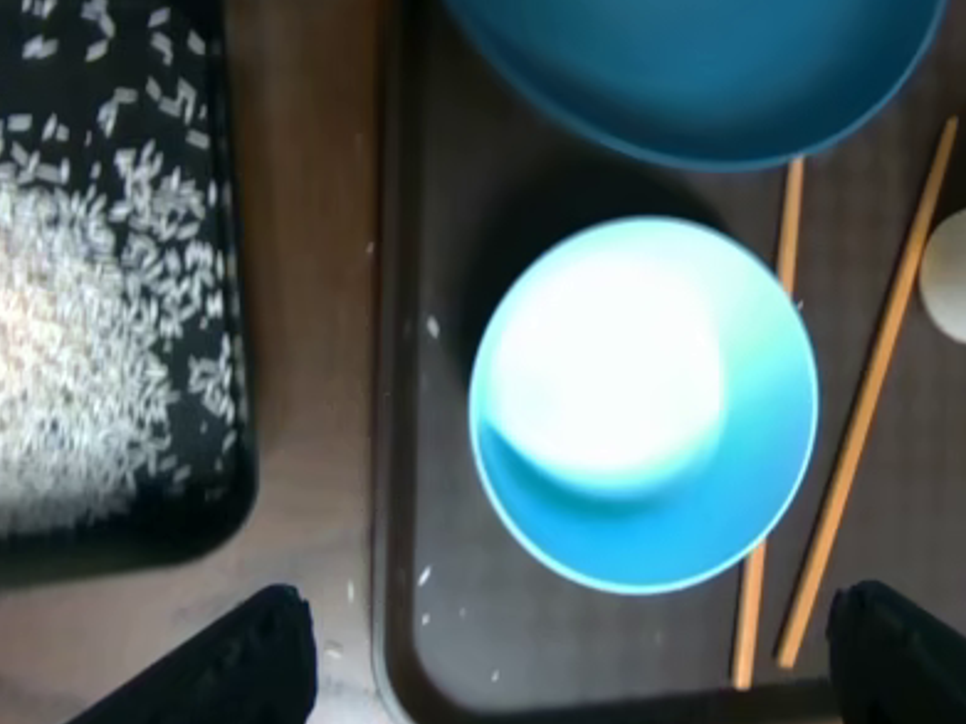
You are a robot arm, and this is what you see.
Where is the brown serving tray at pixel <529, 663> left-right relative to the gripper fingers, and how far in millimeters? A rough figure will do. Use a full sentence.
Answer:
The side-to-side move that centers the gripper on the brown serving tray at pixel <529, 663> is 13 mm to the left.
Identify whether the end effector should move up or down in the wrist image to point at the blue curved dish at pixel <712, 23>. Use a full sentence.
Answer:
In the wrist camera image, pointing straight at the blue curved dish at pixel <712, 23> requires the gripper to move up.
In this picture, the blue curved dish at pixel <712, 23> is left of the gripper or right? Use a full sentence.
Answer:
The side of the gripper that the blue curved dish at pixel <712, 23> is on is the right.
